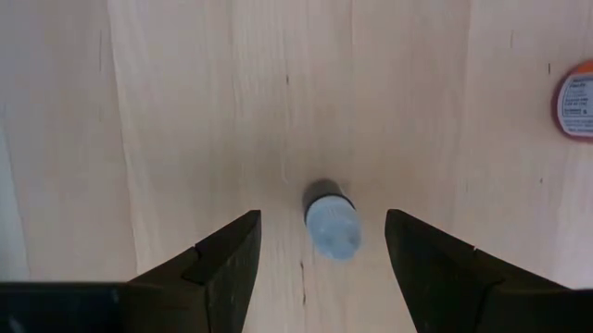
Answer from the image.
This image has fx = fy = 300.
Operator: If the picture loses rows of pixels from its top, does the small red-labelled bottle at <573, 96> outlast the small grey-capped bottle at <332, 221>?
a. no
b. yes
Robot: a.
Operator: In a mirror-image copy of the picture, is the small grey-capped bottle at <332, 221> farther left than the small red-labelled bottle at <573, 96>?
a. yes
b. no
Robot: b.
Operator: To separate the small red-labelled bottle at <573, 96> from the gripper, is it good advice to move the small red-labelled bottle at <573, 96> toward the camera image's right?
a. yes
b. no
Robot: a.
